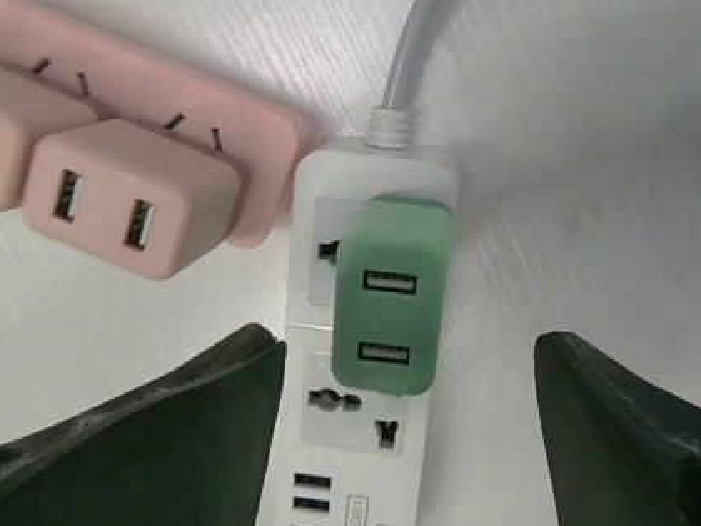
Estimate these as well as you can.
nearer the camera, the spot at pixel (341,154) or the white power strip seen at (358,518) ... spot at pixel (341,154)
depth to the green plug seen at (391,296) (centimetres) ... 16
nearer of the spot at pixel (69,174) and the spot at pixel (12,271) ... spot at pixel (69,174)
greater camera distance (the spot at pixel (661,126), the spot at pixel (426,358)) ... spot at pixel (661,126)
the spot at pixel (89,316) depth (from camera) (centimetres) ... 25
